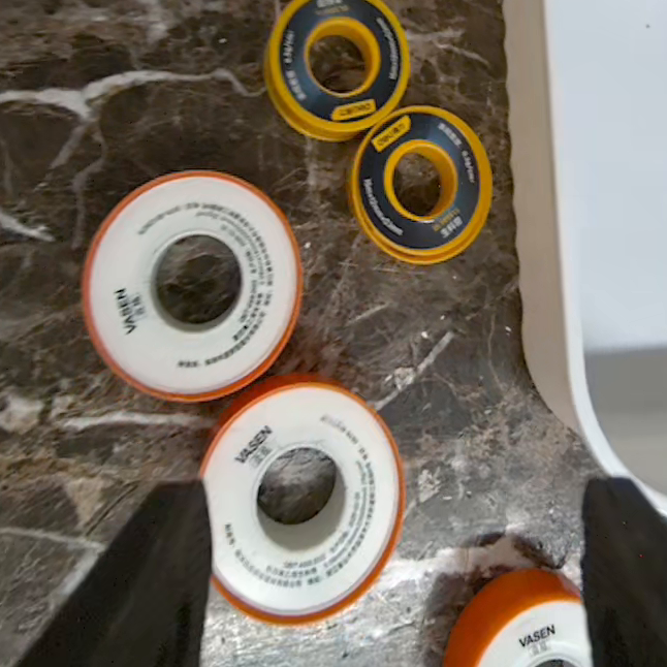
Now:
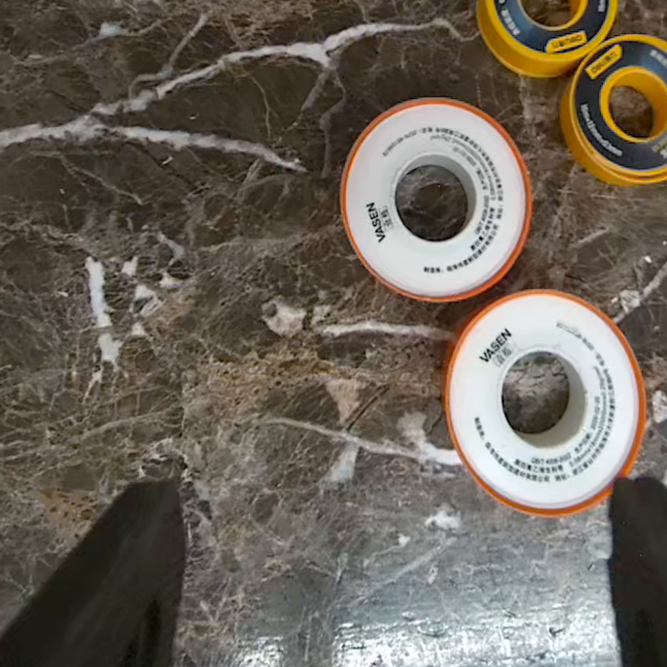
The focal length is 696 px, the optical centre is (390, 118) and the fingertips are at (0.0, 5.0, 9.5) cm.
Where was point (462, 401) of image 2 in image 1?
[215, 505]
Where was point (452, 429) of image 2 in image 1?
[208, 527]
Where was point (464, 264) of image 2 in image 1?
[224, 357]
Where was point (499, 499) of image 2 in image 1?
[246, 610]
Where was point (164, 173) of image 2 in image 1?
out of view
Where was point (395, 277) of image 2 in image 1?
[144, 374]
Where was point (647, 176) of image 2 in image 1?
[426, 256]
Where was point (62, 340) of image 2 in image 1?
out of view
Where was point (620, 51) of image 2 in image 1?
[408, 122]
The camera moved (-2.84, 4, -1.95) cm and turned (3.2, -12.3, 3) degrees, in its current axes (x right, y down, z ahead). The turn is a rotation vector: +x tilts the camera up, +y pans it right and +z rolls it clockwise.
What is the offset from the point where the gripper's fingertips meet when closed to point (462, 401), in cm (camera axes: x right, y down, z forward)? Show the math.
In image 1: (215, 505)
Lens distortion: small
With the camera's turn undone = (215, 505) rotated by (-3.2, 12.3, -3) degrees = (386, 551)
Disparity in y = 551 - 401 = 150 px
Pixels from centre = 551 - 118 = 433 px
Depth = (focal length · move down - pixels from centre · move ahead) / disparity = (696 · 4 - 433 · (-1.95)) / 150 = (2784 - (-844.35)) / 150 = 3628.35 / 150 = 24.2 cm
Right of the camera ≈ 2.5 cm
Down from the camera ≈ 9.2 cm
From the fingertips = (right, down, depth) - fingertips = (2.5, 9.2, 24.2) - (0.0, 5.0, 9.5) = (2.5, 4.2, 14.7) cm
Between the fingers? no
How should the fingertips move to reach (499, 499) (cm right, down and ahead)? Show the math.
In image 1: (246, 610)
Lens distortion: small
With the camera's turn undone = (246, 610) rotated by (-3.2, 12.3, -3) degrees = (422, 665)
Disparity in y = 665 - 499 = 166 px
Pixels from centre = 665 - 118 = 547 px
Depth = (focal length · move down - pixels from centre · move ahead) / disparity = (696 · 4 - 547 · (-1.95)) / 166 = (2784 - (-1066.65)) / 166 = 3850.65 / 166 = 23.2 cm
Right of the camera ≈ 3.6 cm
Down from the camera ≈ 11.9 cm
From the fingertips = (right, down, depth) - fingertips = (3.6, 11.9, 23.2) - (0.0, 5.0, 9.5) = (3.6, 6.9, 13.7) cm
Between the fingers? no
